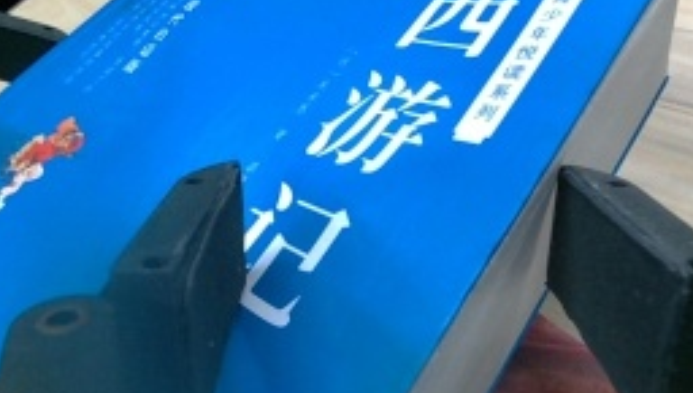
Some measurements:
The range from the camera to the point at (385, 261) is 9 cm.
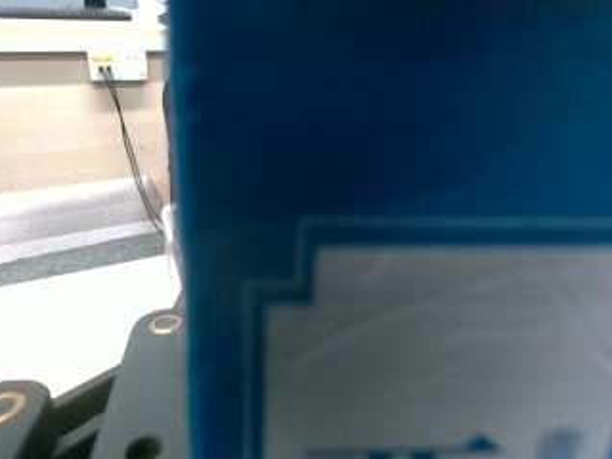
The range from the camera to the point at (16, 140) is 122 cm.
